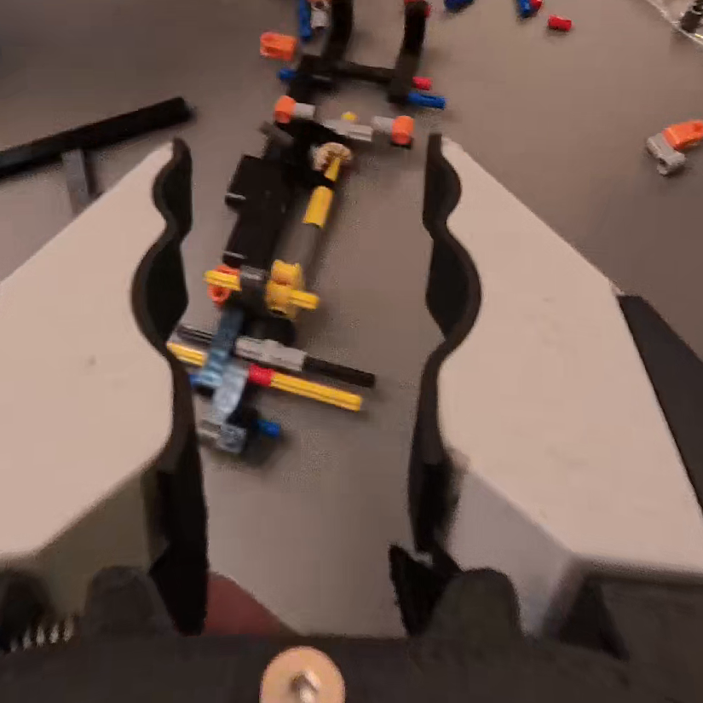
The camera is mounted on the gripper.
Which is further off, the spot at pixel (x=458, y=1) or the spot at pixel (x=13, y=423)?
The spot at pixel (x=458, y=1).

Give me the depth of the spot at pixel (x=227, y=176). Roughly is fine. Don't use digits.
Twenty-seven centimetres.

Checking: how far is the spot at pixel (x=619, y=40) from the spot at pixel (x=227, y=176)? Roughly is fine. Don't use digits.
Eighteen centimetres.

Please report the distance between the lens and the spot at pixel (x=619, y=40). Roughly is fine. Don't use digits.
Twenty-nine centimetres.

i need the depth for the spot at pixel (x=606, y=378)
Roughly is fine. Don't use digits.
Eight centimetres.

